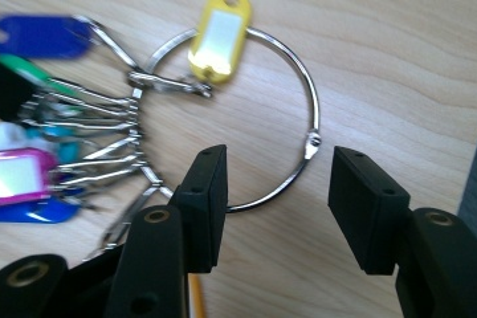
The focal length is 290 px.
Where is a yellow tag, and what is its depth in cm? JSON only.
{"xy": [215, 49], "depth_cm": 13.0}
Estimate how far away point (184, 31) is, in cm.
13.9
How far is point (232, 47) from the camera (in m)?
0.13
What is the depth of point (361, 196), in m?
0.08
